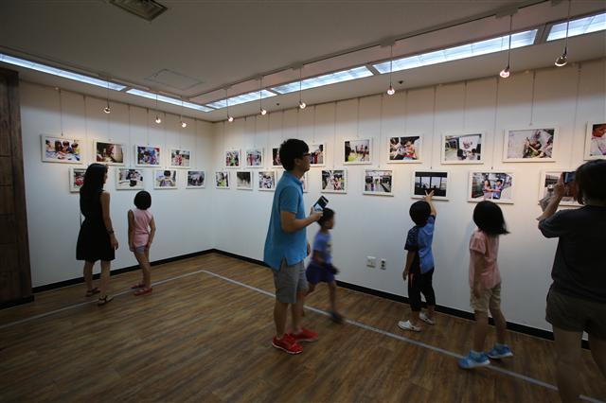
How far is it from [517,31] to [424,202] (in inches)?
65.3

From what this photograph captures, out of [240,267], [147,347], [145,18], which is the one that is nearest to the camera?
[145,18]

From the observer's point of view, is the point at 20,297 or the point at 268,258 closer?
the point at 268,258

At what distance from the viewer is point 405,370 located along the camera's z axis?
2.35 metres

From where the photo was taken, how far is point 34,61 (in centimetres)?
302

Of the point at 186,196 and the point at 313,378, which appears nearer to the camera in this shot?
the point at 313,378

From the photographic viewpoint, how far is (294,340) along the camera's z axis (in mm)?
2658

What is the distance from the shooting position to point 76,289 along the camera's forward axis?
400 cm

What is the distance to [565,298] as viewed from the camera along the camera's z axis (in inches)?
60.3

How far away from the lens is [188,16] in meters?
2.15

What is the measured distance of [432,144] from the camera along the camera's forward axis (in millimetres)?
3457

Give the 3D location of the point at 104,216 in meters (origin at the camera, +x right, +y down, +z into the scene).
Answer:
(-2.55, 0.19, 3.46)

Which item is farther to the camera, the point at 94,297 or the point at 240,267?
the point at 240,267

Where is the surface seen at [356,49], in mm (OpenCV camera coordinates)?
(519, -1476, 2617)

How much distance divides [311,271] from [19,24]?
11.3 feet

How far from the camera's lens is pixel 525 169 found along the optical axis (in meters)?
2.94

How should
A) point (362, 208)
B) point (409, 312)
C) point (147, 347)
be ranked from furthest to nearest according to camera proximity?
point (362, 208)
point (409, 312)
point (147, 347)

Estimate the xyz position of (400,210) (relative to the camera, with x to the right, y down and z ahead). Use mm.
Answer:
(1321, 122, 3668)

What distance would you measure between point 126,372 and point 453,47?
4107 mm

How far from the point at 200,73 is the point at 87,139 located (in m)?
2.41

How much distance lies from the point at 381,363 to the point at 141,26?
3610 millimetres

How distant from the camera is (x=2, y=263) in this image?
3.30 meters

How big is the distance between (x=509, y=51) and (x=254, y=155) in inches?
158
